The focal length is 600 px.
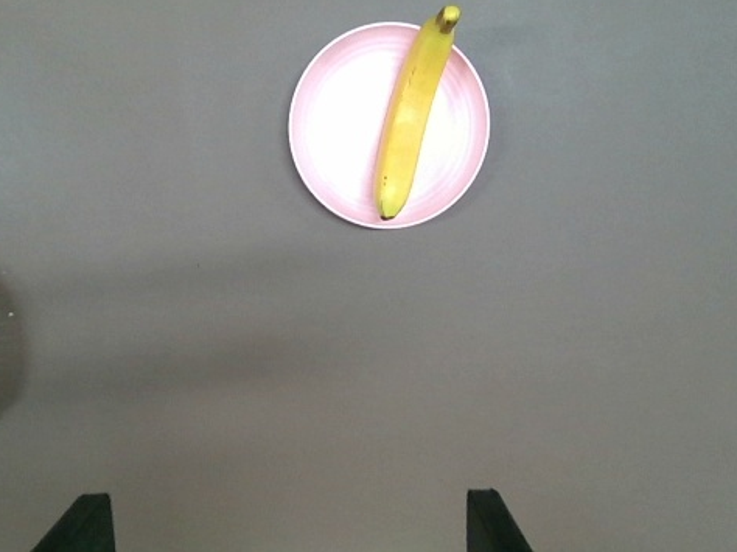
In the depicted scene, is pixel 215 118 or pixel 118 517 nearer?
pixel 215 118

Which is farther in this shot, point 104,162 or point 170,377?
point 170,377

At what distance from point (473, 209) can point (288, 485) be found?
0.373 m

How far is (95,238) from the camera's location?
615 millimetres

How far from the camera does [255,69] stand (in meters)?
0.593

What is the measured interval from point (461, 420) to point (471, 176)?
27.1 cm

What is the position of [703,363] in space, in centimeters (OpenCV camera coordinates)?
(36.9, 9.7, 68.4)

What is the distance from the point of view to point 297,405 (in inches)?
26.18

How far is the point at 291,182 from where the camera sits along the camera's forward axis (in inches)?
24.28

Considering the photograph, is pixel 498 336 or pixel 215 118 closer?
pixel 215 118

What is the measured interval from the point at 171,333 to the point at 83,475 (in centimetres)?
20.4

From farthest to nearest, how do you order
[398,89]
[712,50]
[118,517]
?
[118,517] > [712,50] > [398,89]

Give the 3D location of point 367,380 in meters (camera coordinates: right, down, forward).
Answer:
(-0.002, 0.115, 0.664)

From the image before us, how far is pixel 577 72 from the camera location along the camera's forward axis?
0.613 m

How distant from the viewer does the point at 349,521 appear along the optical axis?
69.7 centimetres

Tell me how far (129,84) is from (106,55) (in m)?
0.036

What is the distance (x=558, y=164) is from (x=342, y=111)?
0.748 feet

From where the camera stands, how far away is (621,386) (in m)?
0.683

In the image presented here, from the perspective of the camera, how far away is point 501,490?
0.701 m

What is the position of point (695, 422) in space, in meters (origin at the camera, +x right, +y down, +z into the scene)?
(0.369, 0.166, 0.698)

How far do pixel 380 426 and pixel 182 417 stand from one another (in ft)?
0.727

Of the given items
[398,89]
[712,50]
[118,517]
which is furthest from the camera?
[118,517]

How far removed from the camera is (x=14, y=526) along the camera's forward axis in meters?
0.674
